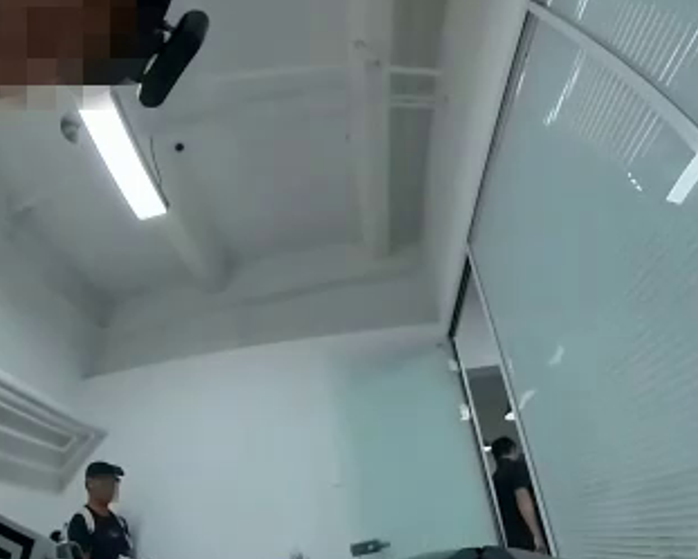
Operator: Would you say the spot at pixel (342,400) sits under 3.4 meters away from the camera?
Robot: yes
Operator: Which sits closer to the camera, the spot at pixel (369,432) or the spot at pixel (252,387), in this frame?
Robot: the spot at pixel (369,432)
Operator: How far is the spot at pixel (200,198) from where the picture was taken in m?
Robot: 2.81 meters
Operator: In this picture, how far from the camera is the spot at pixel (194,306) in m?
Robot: 3.10 meters
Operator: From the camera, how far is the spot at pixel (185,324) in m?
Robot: 2.98 meters
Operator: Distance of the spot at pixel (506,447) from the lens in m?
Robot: 1.81 meters
